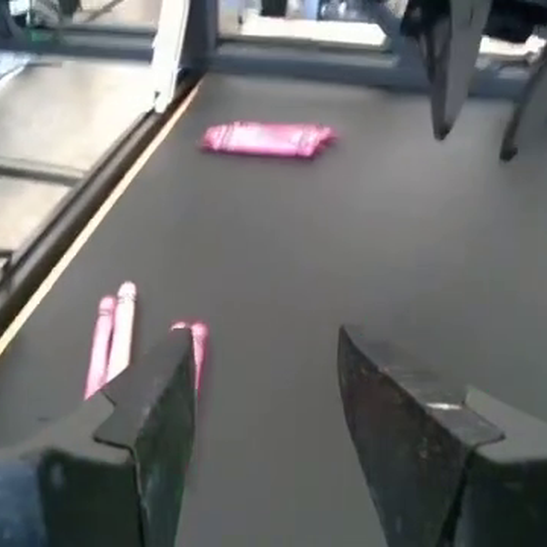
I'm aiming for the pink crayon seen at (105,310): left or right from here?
For the pink crayon seen at (105,310), it's left.
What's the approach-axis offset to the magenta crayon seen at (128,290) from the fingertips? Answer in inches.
Still 6.0 in.
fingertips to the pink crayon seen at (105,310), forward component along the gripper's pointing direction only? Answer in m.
Around 0.139 m forward.
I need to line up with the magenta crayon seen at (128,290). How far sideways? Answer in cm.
Roughly 6.1 cm left for the magenta crayon seen at (128,290).
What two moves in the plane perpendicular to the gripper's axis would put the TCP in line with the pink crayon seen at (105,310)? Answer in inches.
In the gripper's frame, pointing the fingers straight at the pink crayon seen at (105,310) calls for a shift of 2.8 in left and 2.1 in down.
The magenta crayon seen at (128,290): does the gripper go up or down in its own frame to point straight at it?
For pointing at the magenta crayon seen at (128,290), the required vertical shift in the end effector's frame is down.
